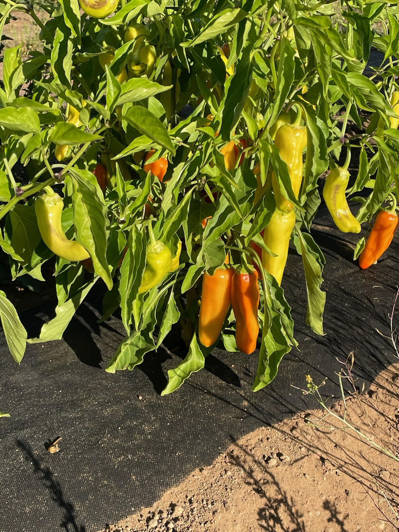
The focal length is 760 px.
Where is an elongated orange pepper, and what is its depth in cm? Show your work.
Position in the image: (214, 305)
Edge pixels: (206, 347), (221, 268)
Size in the image = √((221 - 206)² + (347 - 268)²) = 80 px
Actual size ≈ 12.4 cm
Distance from the camera = focal length × actual size / size in the image = 760 × 12.4 / 80 = 117.8 cm
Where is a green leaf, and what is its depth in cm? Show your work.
Position in the image: (91, 220)
Edge pixels: (80, 170), (109, 289)
Size in the image = √((109 - 80)² + (289 - 170)²) = 122 px
Actual size ≈ 14.1 cm
Distance from the camera = focal length × actual size / size in the image = 760 × 14.1 / 122 = 87.8 cm
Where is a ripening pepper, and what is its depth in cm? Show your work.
Position in the image: (291, 157)
Edge pixels: (284, 212), (299, 108)
Size in the image = √((299 - 284)² + (212 - 108)²) = 105 px
Actual size ≈ 14.2 cm
Distance from the camera = focal length × actual size / size in the image = 760 × 14.2 / 105 = 102.8 cm
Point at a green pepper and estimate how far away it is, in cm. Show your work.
Position in the image: (155, 263)
Edge pixels: (150, 223), (150, 289)
Size in the image = 289 - 223 = 66 px
Actual size ≈ 8.8 cm
Distance from the camera = focal length × actual size / size in the image = 760 × 8.8 / 66 = 101.3 cm
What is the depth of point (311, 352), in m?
1.394
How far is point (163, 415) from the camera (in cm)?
127.2
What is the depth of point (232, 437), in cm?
125.6
